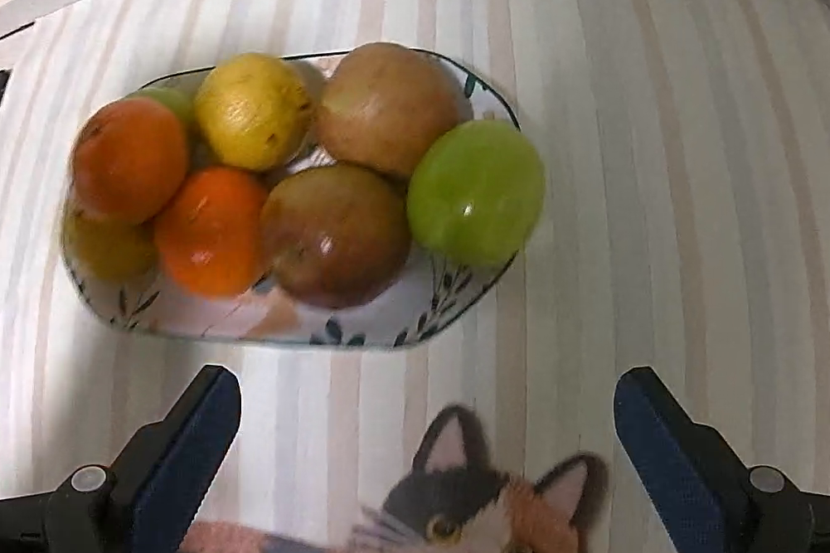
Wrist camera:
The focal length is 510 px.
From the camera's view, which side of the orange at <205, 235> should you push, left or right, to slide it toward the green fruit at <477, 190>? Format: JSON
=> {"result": "left"}
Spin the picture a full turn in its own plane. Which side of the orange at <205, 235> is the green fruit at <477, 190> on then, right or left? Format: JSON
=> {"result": "right"}
